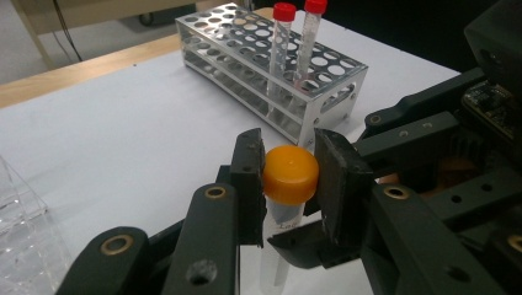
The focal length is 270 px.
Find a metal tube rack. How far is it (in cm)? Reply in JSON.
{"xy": [225, 33], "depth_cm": 33.8}
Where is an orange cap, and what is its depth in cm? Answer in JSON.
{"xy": [291, 172], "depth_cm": 9.2}
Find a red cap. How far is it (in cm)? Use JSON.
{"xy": [283, 14], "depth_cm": 24.2}
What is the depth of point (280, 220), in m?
0.101
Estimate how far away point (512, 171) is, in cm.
9.7
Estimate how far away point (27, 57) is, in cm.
172.2
